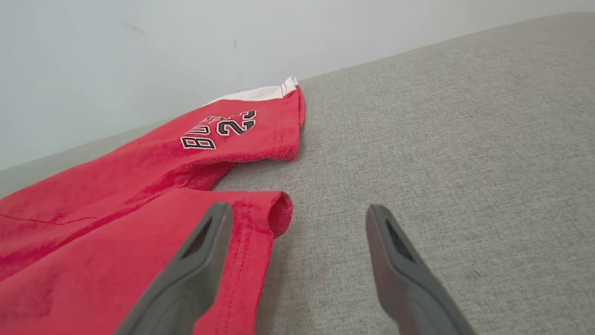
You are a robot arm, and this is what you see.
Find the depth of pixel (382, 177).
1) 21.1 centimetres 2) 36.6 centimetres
1
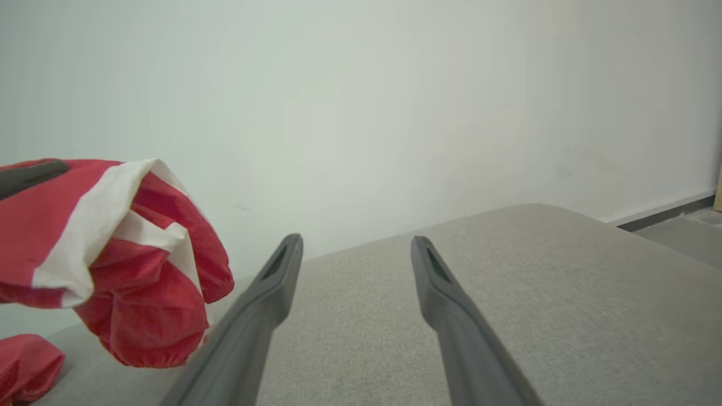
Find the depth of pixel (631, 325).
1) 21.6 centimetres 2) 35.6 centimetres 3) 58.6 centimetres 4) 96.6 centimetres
1
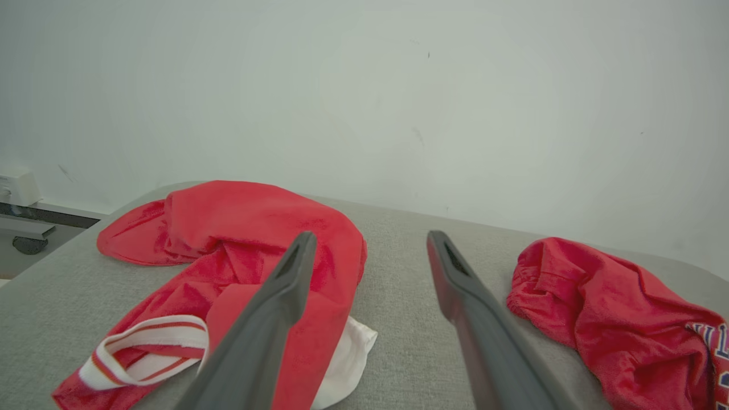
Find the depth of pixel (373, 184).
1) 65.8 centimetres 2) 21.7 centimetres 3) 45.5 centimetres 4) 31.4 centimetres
1
